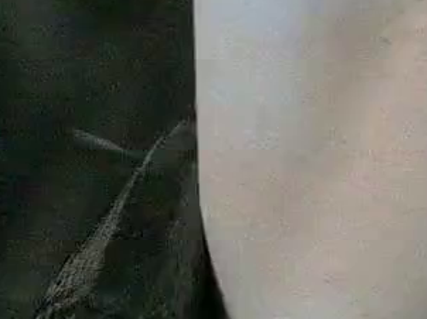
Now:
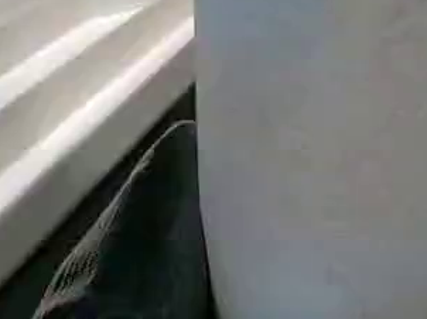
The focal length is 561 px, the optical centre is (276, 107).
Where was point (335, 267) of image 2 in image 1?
moved
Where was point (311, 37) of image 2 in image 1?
moved
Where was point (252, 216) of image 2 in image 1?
moved
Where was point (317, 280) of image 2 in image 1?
moved
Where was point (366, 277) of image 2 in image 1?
moved
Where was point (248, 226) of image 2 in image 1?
moved
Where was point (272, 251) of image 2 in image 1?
moved
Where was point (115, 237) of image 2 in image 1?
on the gripper
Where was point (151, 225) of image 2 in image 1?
on the gripper
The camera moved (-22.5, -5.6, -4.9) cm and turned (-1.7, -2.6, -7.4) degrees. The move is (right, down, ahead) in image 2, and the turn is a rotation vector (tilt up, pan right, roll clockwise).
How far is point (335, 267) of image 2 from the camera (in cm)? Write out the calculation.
In image 1: it moved, so can't triangulate
Depth by eye: about 6.1 cm
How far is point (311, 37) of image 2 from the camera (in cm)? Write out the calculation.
In image 1: it moved, so can't triangulate
Depth by eye: about 5.0 cm
